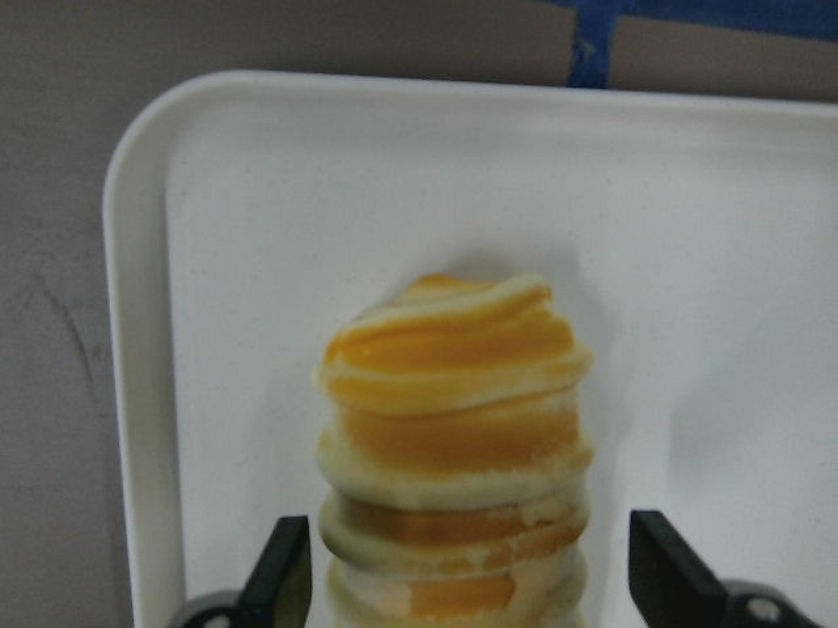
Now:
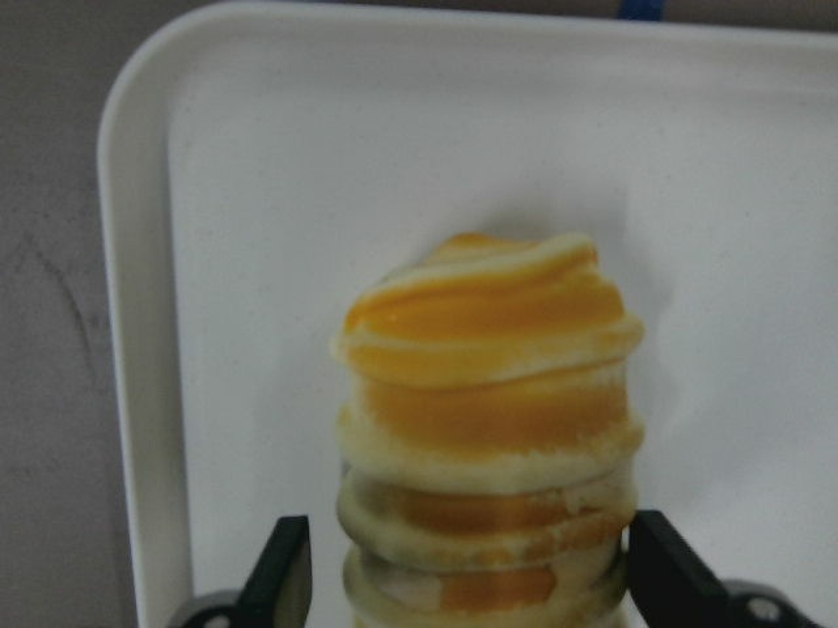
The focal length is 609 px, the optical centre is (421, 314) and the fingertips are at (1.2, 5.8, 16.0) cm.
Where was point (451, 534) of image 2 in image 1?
[419, 546]
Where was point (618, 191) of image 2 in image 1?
[572, 234]
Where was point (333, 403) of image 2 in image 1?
[315, 427]
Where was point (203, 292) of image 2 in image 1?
[197, 325]
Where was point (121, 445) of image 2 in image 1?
[120, 467]
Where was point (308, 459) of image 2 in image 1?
[293, 477]
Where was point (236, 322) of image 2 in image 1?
[226, 353]
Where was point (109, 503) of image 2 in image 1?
[108, 520]
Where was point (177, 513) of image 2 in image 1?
[172, 530]
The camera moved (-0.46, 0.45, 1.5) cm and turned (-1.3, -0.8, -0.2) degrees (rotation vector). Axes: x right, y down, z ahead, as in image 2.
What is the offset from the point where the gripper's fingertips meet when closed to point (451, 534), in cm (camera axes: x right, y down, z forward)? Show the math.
In image 1: (419, 546)
Lens distortion: small
Corrected for the turn = (419, 546) rotated by (1.3, 0.8, 0.2) degrees = (427, 530)
Shift in x = 427 - 451 = -24 px
Pixels from centre = 427 - 421 = 6 px
Depth = (focal length * move right - pixels from centre * move ahead) / shift = (609 * (-0.46) - 6 * 1.5) / (-24) = (-280.14 - 9) / (-24) = -289.14 / (-24) = 12.0 cm
Right of the camera = (x - centre x) * depth / focal length = (451 - 421) * 12.0 / 609 = 0.6 cm
Down from the camera = (y - centre y) * depth / focal length = (534 - 314) * 12.0 / 609 = 4.3 cm
From the fingertips = (right, down, depth) - fingertips = (0.6, 4.3, 12.0) - (1.2, 5.8, 16.0) = (-0.6, -1.5, -4.0) cm
Between the fingers? no
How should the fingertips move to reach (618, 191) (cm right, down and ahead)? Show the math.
In image 1: (572, 234)
Lens distortion: small
Corrected for the turn = (572, 234) rotated by (1.3, 0.8, 0.2) degrees = (582, 220)
Shift in x = 582 - 618 = -36 px
Pixels from centre = 582 - 421 = 161 px
Depth = (focal length * move right - pixels from centre * move ahead) / shift = (609 * (-0.46) - 161 * 1.5) / (-36) = (-280.14 - 241.5) / (-36) = -521.64 / (-36) = 14.5 cm
Right of the camera = (x - centre x) * depth / focal length = (618 - 421) * 14.5 / 609 = 4.7 cm
Down from the camera = (y - centre y) * depth / focal length = (191 - 314) * 14.5 / 609 = -2.9 cm
From the fingertips = (right, down, depth) - fingertips = (4.7, -2.9, 14.5) - (1.2, 5.8, 16.0) = (3.5, -8.7, -1.5) cm
Between the fingers? no
